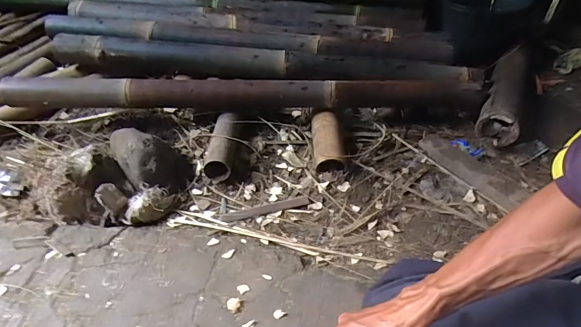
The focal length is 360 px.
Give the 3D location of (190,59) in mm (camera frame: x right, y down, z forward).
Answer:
(-271, -282, 985)

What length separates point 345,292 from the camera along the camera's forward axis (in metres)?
0.634

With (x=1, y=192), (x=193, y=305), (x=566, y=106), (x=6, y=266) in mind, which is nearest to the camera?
(x=193, y=305)

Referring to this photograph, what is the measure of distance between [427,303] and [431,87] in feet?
2.409

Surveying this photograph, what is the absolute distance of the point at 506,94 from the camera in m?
1.036

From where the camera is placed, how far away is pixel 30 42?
45.22 inches

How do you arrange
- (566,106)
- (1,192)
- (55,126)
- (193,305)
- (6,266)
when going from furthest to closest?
(566,106) > (55,126) > (1,192) > (6,266) > (193,305)

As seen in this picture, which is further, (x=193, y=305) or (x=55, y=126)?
(x=55, y=126)

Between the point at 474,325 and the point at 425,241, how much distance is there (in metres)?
0.326

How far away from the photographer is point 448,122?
107.7 centimetres

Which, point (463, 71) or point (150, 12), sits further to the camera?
point (150, 12)

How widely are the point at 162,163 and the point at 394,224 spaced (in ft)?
1.731

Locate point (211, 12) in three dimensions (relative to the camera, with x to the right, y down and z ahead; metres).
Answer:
(-0.247, -0.473, 1.137)

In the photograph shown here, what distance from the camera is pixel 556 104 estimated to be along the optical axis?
3.614 feet

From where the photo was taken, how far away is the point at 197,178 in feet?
2.830

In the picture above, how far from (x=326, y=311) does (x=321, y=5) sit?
97.2cm

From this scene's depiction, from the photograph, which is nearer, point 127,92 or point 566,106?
point 127,92

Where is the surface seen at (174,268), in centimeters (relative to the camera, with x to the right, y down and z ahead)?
(-21.7, 19.7, 67.9)

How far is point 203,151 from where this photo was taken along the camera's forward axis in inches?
35.85

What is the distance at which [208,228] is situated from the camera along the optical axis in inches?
29.81

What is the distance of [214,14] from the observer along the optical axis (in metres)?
1.120

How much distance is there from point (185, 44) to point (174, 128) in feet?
0.793

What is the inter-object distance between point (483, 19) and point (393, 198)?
2.578ft
